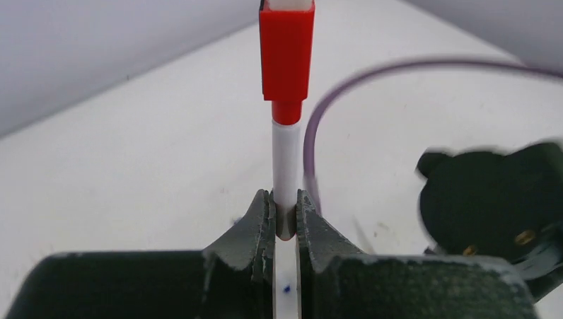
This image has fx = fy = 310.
Which sits further from the lens, point (467,44) or point (332,206)? point (467,44)
Checking: how far is point (194,213) from my camera right now? around 15.9 inches
How far is it from point (332,206) over to point (194,213)? around 7.2 inches
Estimate the distance between the camera and point (314,163). around 17.8 inches
What is the depth value of point (508,156)? around 5.3 inches
Camera distance of point (465,214)? around 5.5 inches
